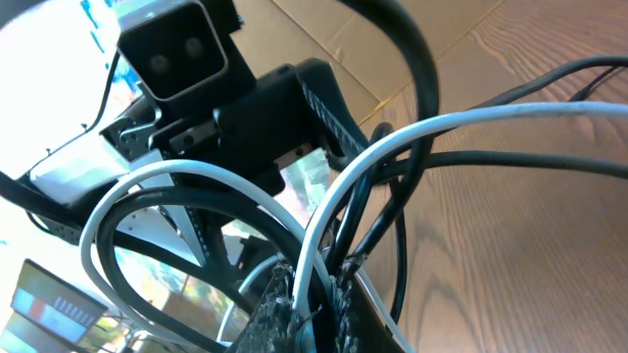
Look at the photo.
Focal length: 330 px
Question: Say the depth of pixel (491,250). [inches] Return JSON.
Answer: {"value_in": 14.3}

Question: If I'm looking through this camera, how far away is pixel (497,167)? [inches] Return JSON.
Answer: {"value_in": 17.1}

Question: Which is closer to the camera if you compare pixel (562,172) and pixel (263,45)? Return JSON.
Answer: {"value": "pixel (562,172)"}

